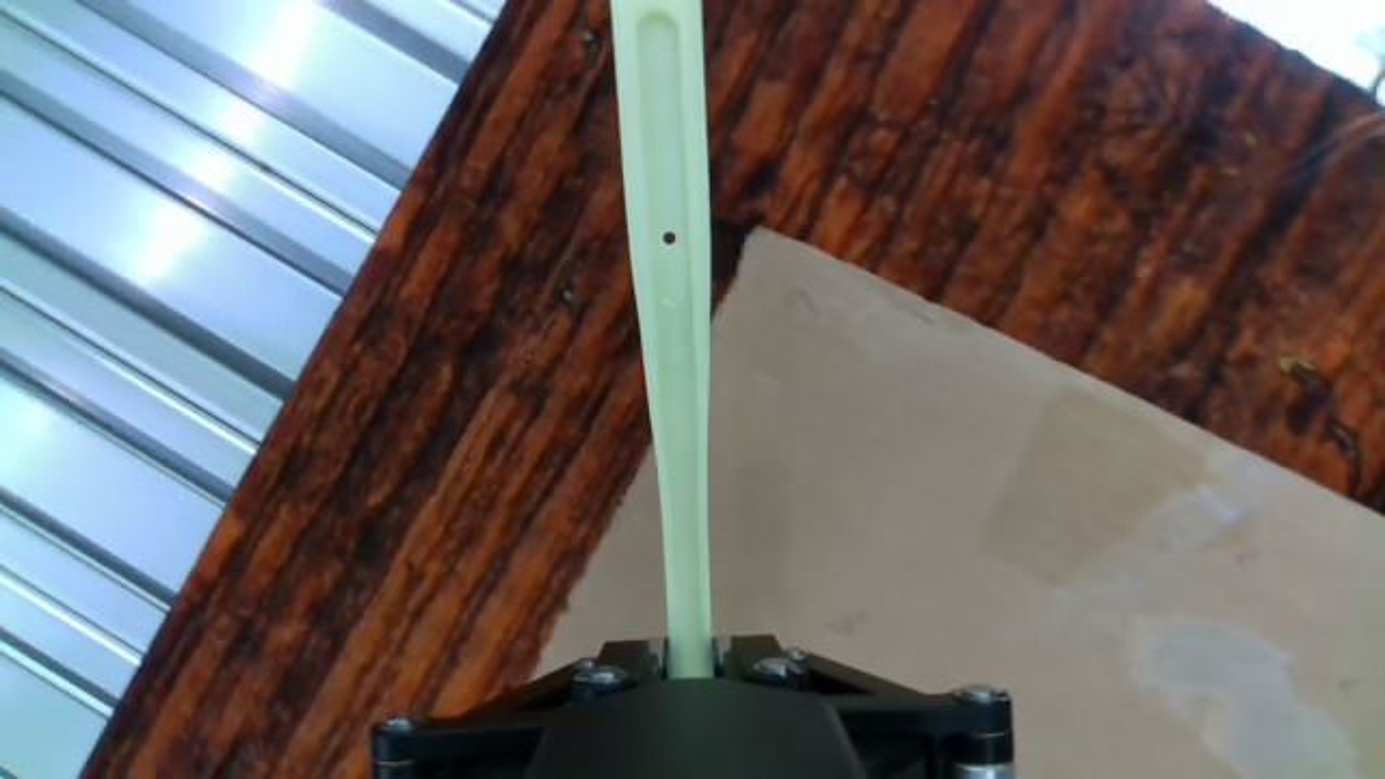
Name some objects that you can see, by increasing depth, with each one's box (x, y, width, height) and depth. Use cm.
brown cardboard sheet: [543, 232, 842, 547]; 30.5 cm
corrugated metal sheet: [0, 0, 498, 779]; 31.9 cm

